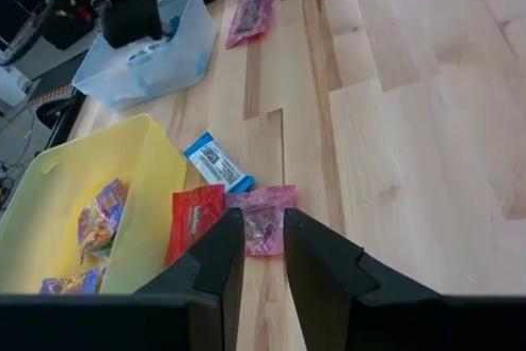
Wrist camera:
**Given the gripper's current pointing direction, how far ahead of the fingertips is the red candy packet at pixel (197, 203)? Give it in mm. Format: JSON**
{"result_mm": 169}

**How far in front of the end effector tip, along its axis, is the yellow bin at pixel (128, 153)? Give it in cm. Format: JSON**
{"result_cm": 25.4}

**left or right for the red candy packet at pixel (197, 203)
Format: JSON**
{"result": "left"}

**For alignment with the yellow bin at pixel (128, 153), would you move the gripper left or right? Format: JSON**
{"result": "left"}

